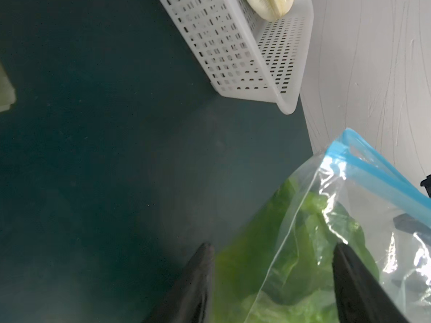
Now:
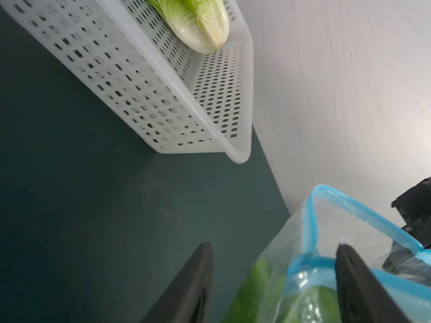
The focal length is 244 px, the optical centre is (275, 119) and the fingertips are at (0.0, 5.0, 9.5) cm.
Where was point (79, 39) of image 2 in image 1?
out of view
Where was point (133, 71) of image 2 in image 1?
[215, 17]
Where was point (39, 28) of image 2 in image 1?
out of view
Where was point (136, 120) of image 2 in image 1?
[207, 62]
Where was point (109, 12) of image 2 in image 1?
out of view
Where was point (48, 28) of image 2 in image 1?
out of view
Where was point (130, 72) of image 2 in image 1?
[213, 17]
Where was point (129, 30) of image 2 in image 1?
out of view
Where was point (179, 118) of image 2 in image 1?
[242, 64]
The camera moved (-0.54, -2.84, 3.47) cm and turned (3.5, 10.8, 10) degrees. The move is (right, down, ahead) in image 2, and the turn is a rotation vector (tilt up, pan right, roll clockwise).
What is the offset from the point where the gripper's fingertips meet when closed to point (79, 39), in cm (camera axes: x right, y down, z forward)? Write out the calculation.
Same point in image 1: out of view, so can't triangulate
Depth by eye ≈ 18.4 cm
Right of the camera ≈ -14.8 cm
Down from the camera ≈ -5.6 cm
Offset = (right, down, depth) - fingertips = (-14.8, -5.6, 18.4) - (0.0, 5.0, 9.5) = (-14.8, -10.6, 8.9) cm
Between the fingers? no
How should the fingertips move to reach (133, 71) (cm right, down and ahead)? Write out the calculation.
Same point in image 1: (215, 17)
Lens distortion: small, but non-square pixels can throw off triangulation
Depth by eye ≈ 19.1 cm
Right of the camera ≈ -11.1 cm
Down from the camera ≈ -3.5 cm
Offset = (right, down, depth) - fingertips = (-11.1, -3.5, 19.1) - (0.0, 5.0, 9.5) = (-11.1, -8.5, 9.6) cm
Between the fingers? no
